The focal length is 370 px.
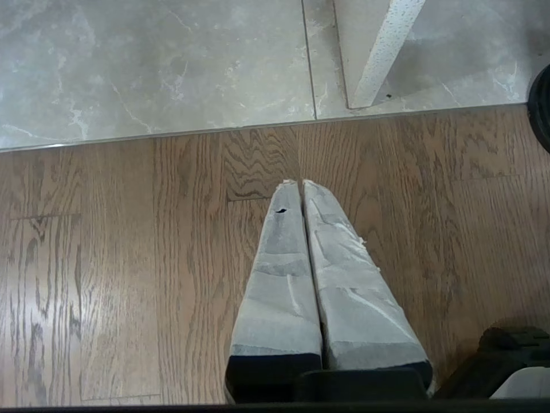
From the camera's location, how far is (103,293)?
613 millimetres

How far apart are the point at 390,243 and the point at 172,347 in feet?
1.310

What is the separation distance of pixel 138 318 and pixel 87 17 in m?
0.583

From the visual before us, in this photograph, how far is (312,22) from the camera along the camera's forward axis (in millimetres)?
719

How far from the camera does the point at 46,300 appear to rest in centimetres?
61.1

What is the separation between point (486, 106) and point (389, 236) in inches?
11.78

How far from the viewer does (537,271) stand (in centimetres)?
62.4

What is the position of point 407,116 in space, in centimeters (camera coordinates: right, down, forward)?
(23.7, -16.1, 67.8)

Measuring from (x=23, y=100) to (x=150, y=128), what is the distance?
0.249 metres

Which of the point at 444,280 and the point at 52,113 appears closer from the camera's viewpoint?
the point at 444,280

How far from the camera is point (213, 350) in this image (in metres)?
0.597

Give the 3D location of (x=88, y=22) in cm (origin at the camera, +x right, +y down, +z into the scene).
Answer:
(-36.3, -35.7, 72.0)

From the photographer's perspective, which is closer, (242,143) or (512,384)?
(512,384)

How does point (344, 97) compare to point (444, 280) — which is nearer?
point (444, 280)

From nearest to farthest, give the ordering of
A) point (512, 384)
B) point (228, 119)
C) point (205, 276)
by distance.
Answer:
point (512, 384) < point (205, 276) < point (228, 119)

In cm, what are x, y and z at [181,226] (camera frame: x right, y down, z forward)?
(-16.1, 3.5, 63.6)

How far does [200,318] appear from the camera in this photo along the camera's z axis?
0.606 meters

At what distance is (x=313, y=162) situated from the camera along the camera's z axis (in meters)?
0.660

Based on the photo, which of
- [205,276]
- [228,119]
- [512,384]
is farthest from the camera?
[228,119]

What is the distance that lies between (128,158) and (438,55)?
0.600 metres

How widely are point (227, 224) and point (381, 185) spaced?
10.85 inches

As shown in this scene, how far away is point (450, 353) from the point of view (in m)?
0.598

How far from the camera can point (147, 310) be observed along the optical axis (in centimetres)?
60.8
